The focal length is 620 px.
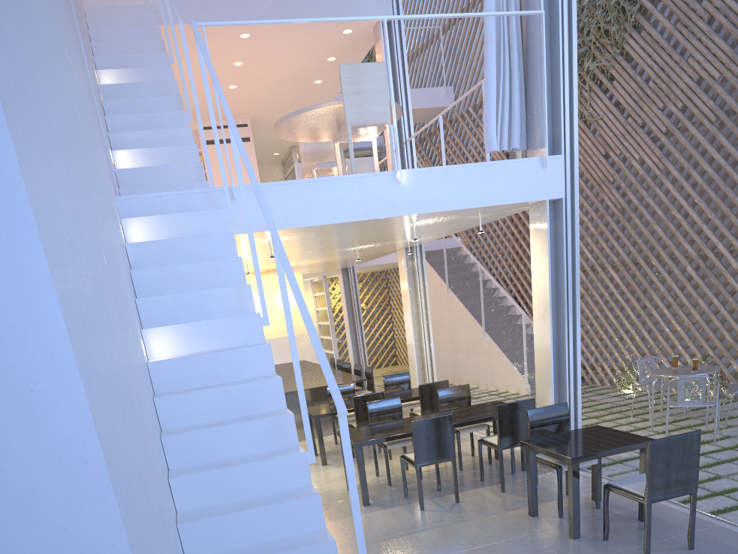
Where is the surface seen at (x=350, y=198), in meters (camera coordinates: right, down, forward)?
(-0.07, -0.28, 2.75)

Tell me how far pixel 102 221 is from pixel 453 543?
157 cm

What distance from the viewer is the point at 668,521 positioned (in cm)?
218

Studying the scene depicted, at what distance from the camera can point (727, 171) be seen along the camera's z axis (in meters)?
4.25

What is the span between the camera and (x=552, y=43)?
10.1 ft

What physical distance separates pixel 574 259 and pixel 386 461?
128 cm

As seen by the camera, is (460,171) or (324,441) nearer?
(460,171)

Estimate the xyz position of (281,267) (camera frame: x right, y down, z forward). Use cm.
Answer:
(-22, -2, 166)

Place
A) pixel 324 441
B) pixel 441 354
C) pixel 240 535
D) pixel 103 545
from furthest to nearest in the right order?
pixel 441 354 → pixel 324 441 → pixel 240 535 → pixel 103 545

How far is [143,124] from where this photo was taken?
335 centimetres

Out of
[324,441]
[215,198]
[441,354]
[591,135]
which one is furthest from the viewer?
[441,354]

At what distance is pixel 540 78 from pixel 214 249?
1.56m

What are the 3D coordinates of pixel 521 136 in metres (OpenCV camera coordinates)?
(0.66, -0.56, 3.13)

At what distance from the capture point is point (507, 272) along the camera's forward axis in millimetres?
6476

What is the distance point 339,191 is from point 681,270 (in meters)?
2.93

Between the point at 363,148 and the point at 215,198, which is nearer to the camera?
the point at 215,198

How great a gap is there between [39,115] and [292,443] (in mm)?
1020

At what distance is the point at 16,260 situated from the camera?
0.68 meters

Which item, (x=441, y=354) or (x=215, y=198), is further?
(x=441, y=354)

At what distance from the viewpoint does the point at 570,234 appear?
3.03 meters

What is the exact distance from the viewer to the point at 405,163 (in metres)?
4.83

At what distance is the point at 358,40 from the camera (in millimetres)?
5121

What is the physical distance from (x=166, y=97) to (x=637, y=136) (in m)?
3.14
